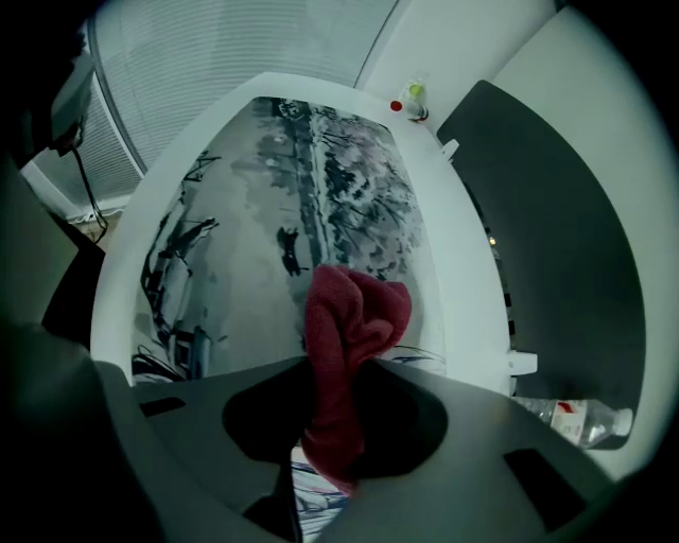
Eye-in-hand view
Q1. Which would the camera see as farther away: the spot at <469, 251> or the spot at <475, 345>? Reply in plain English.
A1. I'd go with the spot at <469, 251>.

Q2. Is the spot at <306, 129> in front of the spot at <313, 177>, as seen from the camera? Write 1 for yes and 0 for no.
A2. 0

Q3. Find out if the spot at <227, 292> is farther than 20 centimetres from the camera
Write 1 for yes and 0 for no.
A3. 0

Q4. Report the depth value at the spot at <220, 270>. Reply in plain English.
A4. I'd say 10.9 centimetres.

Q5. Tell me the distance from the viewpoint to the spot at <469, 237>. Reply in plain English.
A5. The camera is 24.1 centimetres from the spot at <469, 237>.

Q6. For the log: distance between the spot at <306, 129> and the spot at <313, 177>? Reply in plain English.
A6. Roughly 11.8 centimetres in a straight line.

